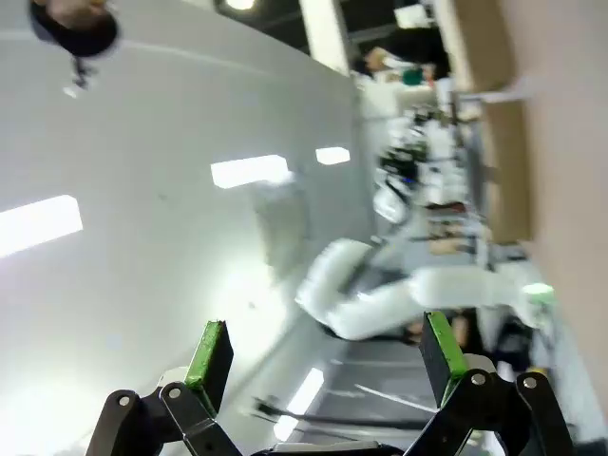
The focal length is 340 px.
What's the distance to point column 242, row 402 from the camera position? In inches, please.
approximately 103.2in
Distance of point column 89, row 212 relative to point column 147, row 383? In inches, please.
approximately 42.9in
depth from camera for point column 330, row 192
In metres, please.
approximately 4.665m
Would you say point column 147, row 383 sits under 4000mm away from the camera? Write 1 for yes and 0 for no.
1
